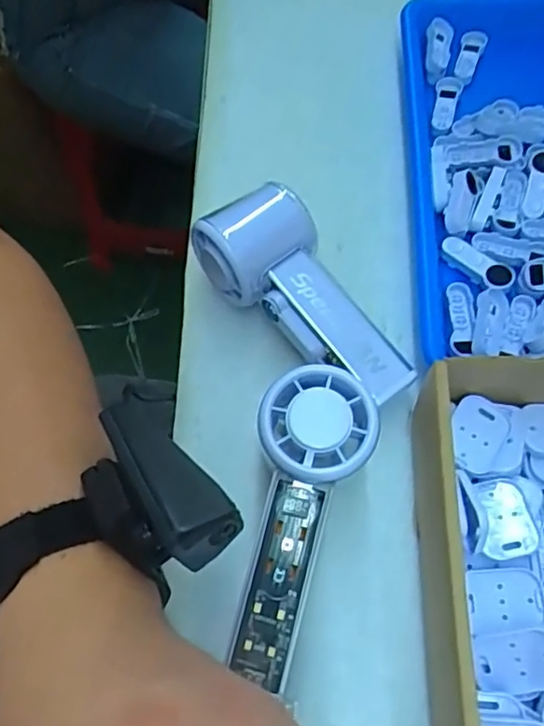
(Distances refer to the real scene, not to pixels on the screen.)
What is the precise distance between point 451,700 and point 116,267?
1.16 m

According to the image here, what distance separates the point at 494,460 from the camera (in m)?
0.32

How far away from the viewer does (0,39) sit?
84.4 centimetres

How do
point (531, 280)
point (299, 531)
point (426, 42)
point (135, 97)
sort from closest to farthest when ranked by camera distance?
point (299, 531) → point (531, 280) → point (426, 42) → point (135, 97)

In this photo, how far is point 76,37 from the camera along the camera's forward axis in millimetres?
815

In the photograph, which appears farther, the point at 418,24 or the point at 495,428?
the point at 418,24

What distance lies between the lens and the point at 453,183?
409 mm

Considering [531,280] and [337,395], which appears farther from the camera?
[531,280]

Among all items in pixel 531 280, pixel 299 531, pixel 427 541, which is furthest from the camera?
pixel 531 280

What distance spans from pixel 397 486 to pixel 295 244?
14.8 centimetres

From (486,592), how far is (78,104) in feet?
2.77

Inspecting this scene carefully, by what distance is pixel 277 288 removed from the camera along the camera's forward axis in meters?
0.36

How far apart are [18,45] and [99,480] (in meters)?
0.79

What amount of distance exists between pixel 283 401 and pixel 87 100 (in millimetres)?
738

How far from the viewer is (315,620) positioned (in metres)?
0.31

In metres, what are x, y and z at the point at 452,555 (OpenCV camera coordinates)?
(0.090, 0.097, 0.315)

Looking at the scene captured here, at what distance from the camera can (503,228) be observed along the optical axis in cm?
40.4

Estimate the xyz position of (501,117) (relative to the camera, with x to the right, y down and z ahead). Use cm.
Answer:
(15.9, -17.0, 43.4)

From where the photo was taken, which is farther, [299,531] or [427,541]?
[427,541]

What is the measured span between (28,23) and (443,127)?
624mm

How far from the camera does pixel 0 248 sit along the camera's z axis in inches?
12.98

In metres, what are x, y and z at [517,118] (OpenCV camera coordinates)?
(0.170, -0.170, 0.436)

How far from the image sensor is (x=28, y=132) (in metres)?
1.37
